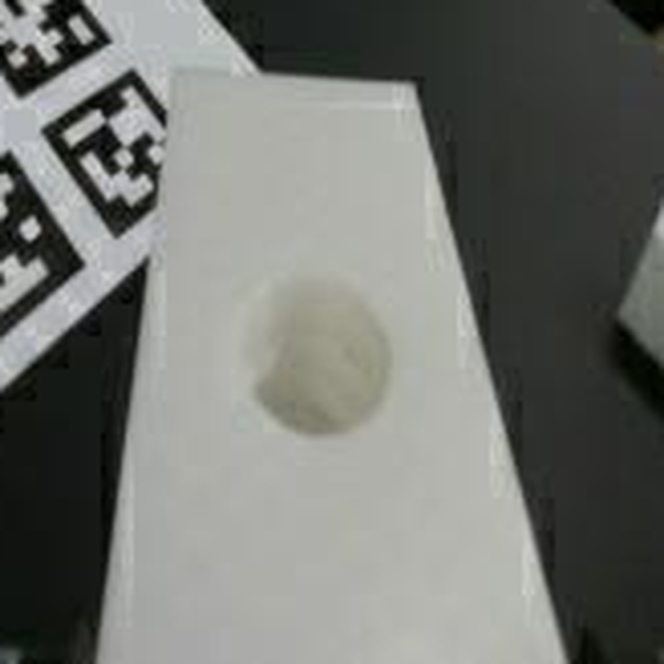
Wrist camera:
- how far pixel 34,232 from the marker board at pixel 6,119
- roughly 4 cm
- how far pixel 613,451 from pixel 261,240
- roughly 20 cm
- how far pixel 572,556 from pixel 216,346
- roughly 18 cm
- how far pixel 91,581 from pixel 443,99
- roughly 23 cm
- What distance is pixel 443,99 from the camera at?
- roughly 34 cm
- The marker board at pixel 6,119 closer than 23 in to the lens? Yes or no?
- yes
